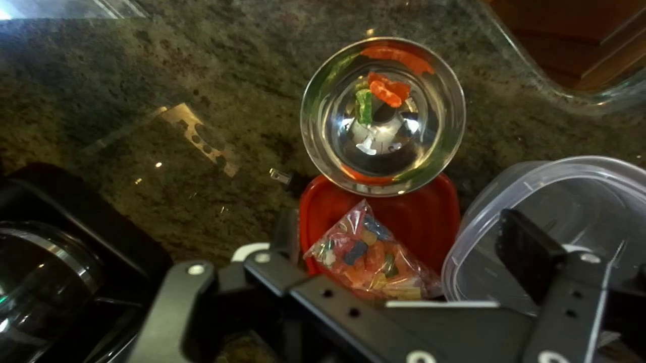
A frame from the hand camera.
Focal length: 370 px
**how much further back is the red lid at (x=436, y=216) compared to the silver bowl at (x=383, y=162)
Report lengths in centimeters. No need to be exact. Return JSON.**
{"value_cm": 6}

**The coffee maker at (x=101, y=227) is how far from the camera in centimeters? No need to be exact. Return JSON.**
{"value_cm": 39}

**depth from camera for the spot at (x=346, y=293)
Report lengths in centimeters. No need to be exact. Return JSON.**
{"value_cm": 9}

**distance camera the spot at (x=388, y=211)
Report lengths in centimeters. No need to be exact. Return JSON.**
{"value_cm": 36}

